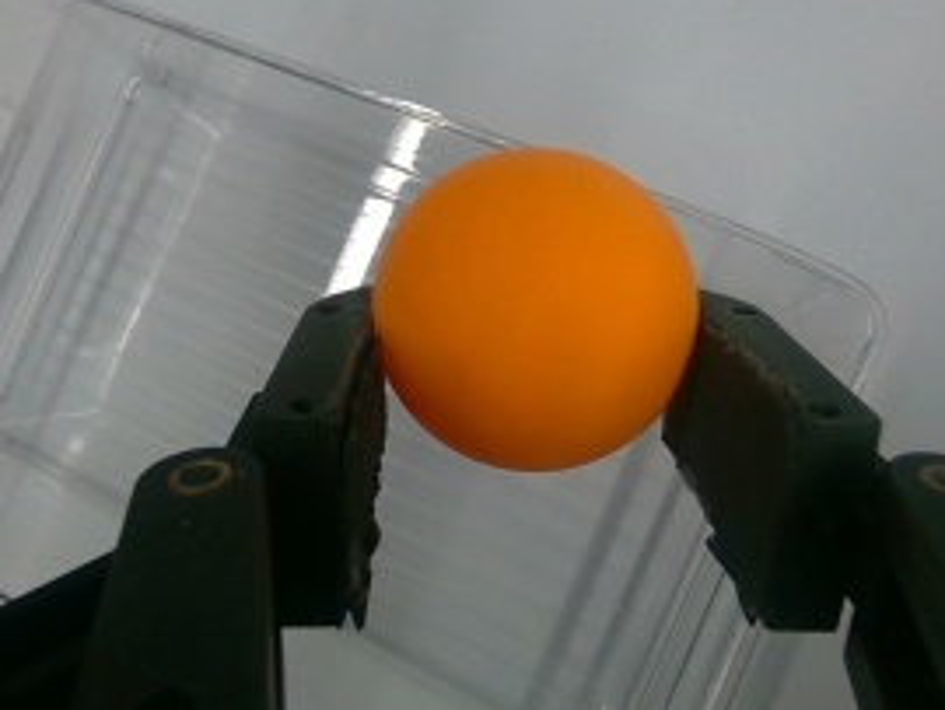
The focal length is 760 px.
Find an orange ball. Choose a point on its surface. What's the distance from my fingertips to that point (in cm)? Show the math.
Where the fingertips would meet: at (526, 351), depth: about 11.4 cm
Orange ball: at (537, 292), depth: about 8.0 cm
Forward = object depth - fingertip depth = 8.0 - 11.4 = -3.4 cm
Right of the fingertips: about -0.2 cm
Down from the fingertips: about -0.8 cm
Distance = sqrt(forward^2 + right^2 + down^2) = sqrt((-3.4)^2 + (-0.2)^2 + (-0.8)^2) = 3.5 cm
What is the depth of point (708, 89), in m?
0.252
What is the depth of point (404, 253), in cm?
8.6
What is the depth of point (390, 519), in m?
0.260
